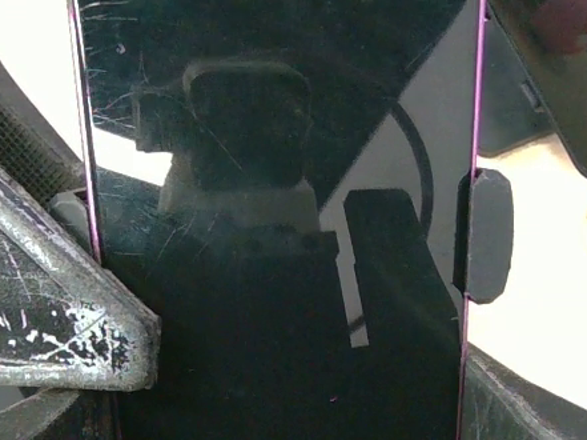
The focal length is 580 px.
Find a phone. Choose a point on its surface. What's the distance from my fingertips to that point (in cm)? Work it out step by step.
Where the fingertips would meet: at (297, 346), depth ≈ 15.0 cm
Phone: at (282, 70), depth ≈ 9.9 cm
Ahead = object depth - fingertip depth = 9.9 - 15.0 = -5.1 cm
Right of the fingertips ≈ -0.2 cm
Down from the fingertips ≈ -5.2 cm
Straight-line distance = sqrt(ahead^2 + right^2 + down^2) = sqrt((-5.1)^2 + (-0.2)^2 + (-5.2)^2) = 7.3 cm
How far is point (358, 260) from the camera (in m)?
0.11
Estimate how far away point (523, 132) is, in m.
0.29
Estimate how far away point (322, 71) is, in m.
0.10
